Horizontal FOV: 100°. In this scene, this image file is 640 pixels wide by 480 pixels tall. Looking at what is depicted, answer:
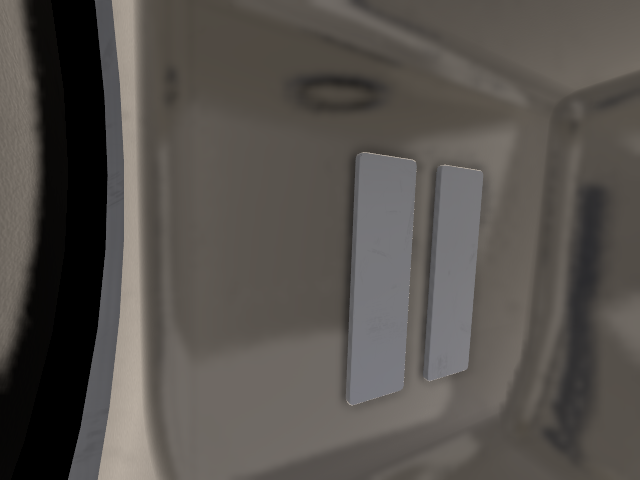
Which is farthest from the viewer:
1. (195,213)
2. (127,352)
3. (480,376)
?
(480,376)

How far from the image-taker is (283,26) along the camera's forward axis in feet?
0.399

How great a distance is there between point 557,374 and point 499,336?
59 mm

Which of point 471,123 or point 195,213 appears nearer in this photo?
point 195,213

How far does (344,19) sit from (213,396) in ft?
0.609

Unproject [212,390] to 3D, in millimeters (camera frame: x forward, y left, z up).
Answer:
(123, 49, -68)

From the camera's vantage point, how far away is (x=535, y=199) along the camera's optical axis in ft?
0.714

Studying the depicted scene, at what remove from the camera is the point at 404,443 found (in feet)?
0.585

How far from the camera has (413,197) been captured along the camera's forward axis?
0.158 meters

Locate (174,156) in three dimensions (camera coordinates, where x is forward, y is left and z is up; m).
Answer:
(0.107, 0.057, 0.033)

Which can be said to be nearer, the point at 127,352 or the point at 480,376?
the point at 127,352

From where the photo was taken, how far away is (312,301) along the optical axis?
140 mm

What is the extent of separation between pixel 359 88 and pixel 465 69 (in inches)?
3.06

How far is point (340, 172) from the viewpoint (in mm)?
141

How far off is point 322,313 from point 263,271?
0.040m

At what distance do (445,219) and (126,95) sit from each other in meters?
0.166

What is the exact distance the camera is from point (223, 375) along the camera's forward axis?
0.124 m

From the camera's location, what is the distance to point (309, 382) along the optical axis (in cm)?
14.4

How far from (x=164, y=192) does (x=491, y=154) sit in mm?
203

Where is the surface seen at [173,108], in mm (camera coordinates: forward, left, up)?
(105, 57, 51)

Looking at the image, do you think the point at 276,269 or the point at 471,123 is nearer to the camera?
the point at 276,269

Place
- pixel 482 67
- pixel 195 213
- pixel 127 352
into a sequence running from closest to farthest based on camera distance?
1. pixel 127 352
2. pixel 195 213
3. pixel 482 67

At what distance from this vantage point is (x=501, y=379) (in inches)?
8.64
